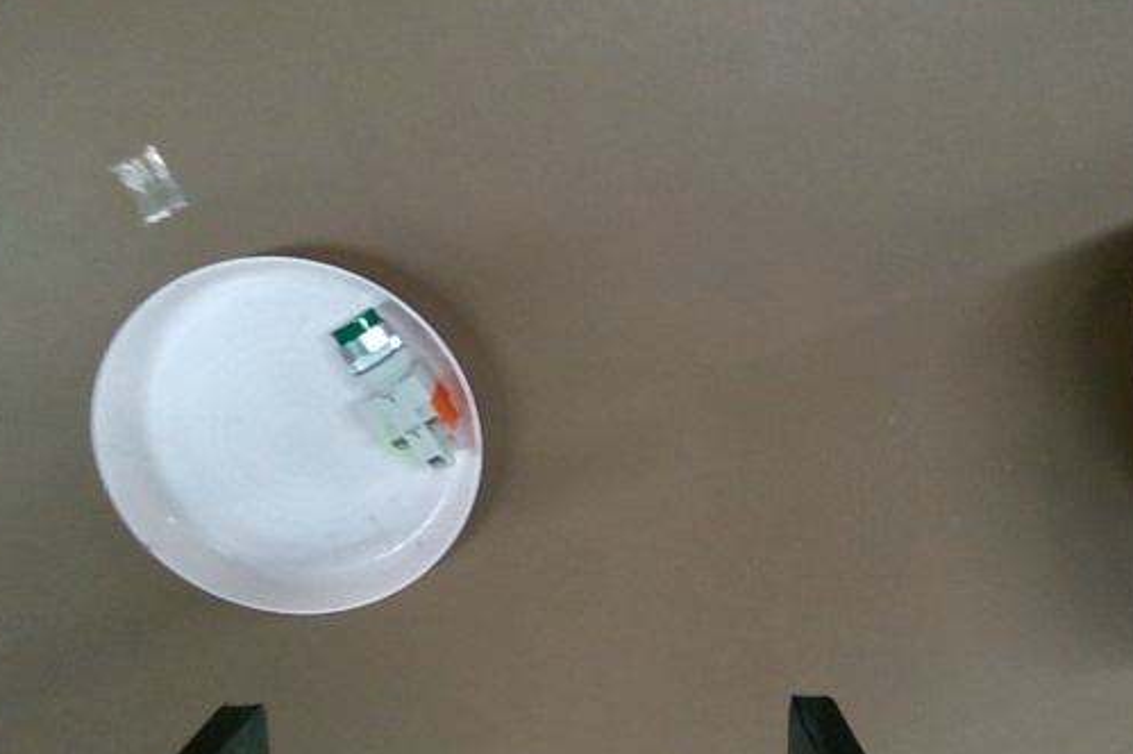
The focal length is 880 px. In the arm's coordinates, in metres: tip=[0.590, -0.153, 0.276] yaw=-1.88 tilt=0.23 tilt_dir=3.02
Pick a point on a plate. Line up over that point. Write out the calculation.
Plate: pixel (248, 471)
Spot straight below the gripper: (544, 334)
Offset right in the picture ≈ -0.151 m
Offset up in the picture ≈ -0.065 m
Picture right, in the arm's axes = (cos(yaw), sin(yaw)) = (cos(-1.88), sin(-1.88)) = (-0.304, -0.953)
Picture up, in the arm's axes = (-sin(yaw), cos(yaw)) = (0.953, -0.304)
Move = offset right × picture right + offset up × picture up = -0.151 × (-0.304, -0.953) + (-0.065) × (0.953, -0.304) = (-0.016, 0.164) m
Target = tip + move = (0.590, -0.153) + (-0.016, 0.164) = (0.574, 0.011) m
Length of the move = √((-0.016)² + 0.164²) = 0.165 m
Already lined up (within 0.02 m)? 0.165 ≥ 0.02, so no
